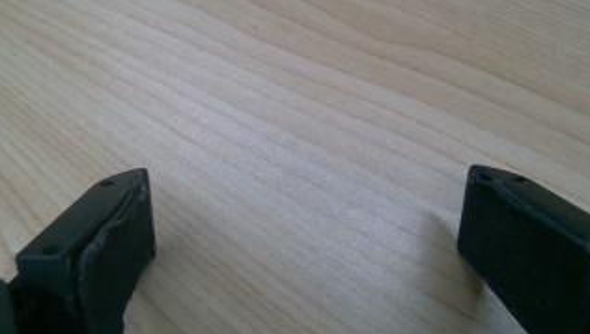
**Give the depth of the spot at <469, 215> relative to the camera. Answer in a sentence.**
It's 8.9 cm away.

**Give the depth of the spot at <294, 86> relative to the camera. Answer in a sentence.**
It's 13.3 cm away.

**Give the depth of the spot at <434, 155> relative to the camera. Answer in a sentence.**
It's 12.4 cm away.

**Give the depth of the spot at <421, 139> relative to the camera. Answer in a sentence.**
It's 12.7 cm away.

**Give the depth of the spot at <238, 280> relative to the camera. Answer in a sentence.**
It's 10.4 cm away.

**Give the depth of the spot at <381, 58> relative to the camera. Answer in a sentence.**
It's 14.0 cm away.

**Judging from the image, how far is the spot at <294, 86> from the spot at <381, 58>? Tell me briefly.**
About 3.3 cm, straight-line.

